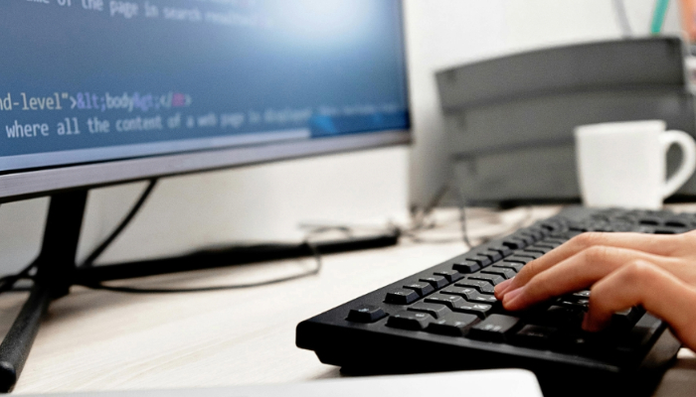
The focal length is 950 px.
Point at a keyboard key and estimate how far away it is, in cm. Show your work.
Location: (493, 328)
Endpoints: (468, 336), (519, 320)
Apparent size = √((519 - 468)² + (336 - 320)²) = 53 px
True size ≈ 2.6 cm
Distance from the camera = focal length · true size / apparent size = 950 · 2.6 / 53 = 46.6 cm
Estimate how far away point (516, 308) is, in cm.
49.0
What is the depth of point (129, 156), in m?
0.657
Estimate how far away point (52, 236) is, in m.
0.690
